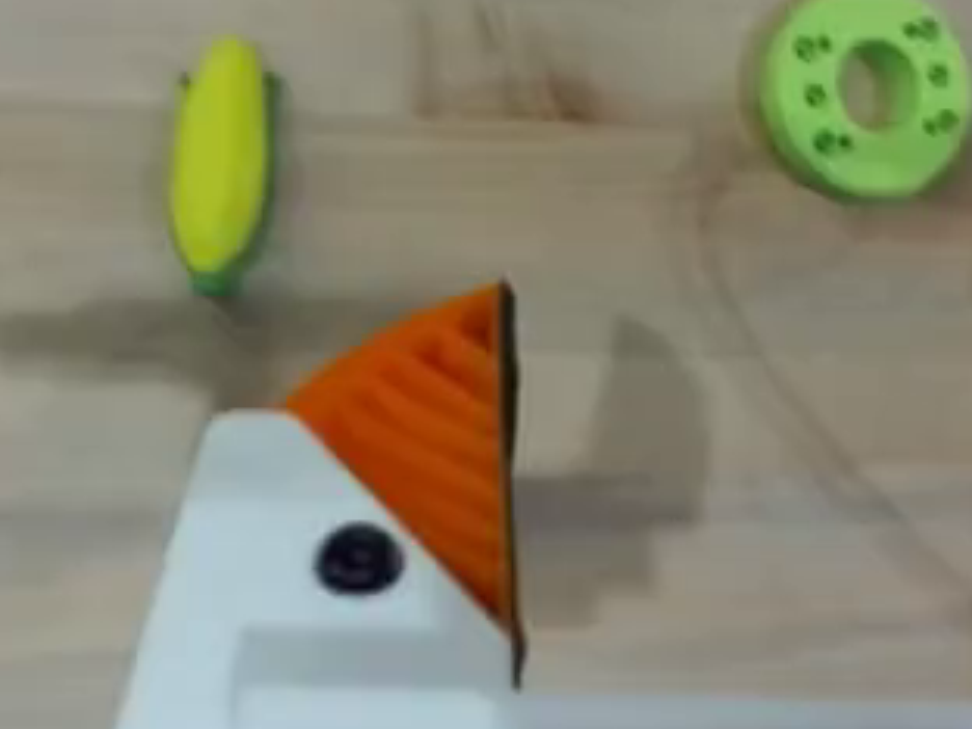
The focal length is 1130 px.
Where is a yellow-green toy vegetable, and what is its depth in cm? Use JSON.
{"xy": [222, 163], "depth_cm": 39.1}
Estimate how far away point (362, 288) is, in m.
0.43
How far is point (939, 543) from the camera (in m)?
0.48
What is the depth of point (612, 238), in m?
0.45
